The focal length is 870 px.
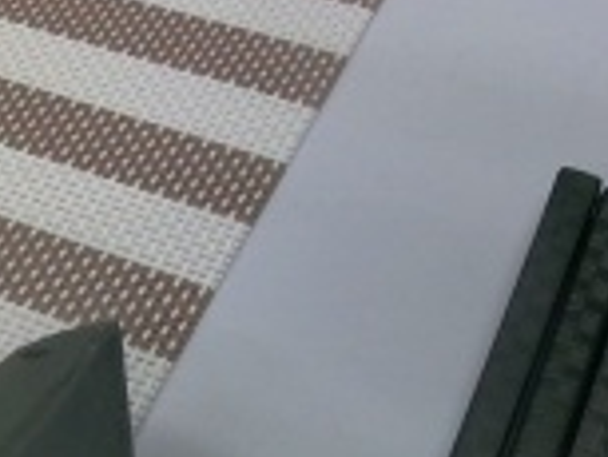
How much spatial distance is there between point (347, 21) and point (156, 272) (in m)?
0.054

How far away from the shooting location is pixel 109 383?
0.084m

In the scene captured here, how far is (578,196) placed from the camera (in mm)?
114

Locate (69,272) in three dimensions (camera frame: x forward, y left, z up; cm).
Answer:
(12.1, 3.2, -0.6)

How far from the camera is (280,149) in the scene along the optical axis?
13.0 centimetres

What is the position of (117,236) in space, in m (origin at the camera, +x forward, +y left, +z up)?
(0.124, 0.026, -0.001)

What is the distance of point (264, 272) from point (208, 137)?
0.084ft

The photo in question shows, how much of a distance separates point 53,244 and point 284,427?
0.043 metres

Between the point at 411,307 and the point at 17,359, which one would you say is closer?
the point at 17,359

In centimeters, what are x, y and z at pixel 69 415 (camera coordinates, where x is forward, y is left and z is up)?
(7.5, 2.0, -1.6)

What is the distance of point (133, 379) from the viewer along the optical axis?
11.1 centimetres

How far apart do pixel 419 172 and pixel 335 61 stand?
2.5cm

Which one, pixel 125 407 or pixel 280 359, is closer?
pixel 125 407

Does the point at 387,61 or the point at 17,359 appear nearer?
the point at 17,359

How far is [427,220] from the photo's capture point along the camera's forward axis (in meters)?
0.121

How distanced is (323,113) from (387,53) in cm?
1.6

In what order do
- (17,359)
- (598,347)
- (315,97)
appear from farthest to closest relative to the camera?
(315,97), (598,347), (17,359)

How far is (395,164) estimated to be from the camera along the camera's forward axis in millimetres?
127

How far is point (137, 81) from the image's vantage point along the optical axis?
140 millimetres

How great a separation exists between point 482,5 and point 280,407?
7.7 cm

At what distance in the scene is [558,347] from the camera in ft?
0.335

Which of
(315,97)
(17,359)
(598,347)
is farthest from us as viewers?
(315,97)

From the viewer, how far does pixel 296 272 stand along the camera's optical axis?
118 mm
